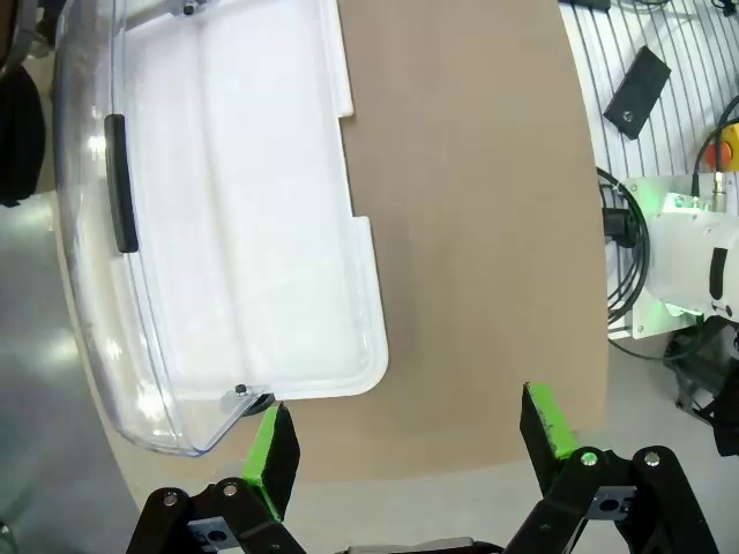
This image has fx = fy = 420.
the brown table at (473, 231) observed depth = 41.0 cm
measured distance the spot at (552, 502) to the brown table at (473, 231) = 35.6 cm
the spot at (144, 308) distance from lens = 25.3 cm
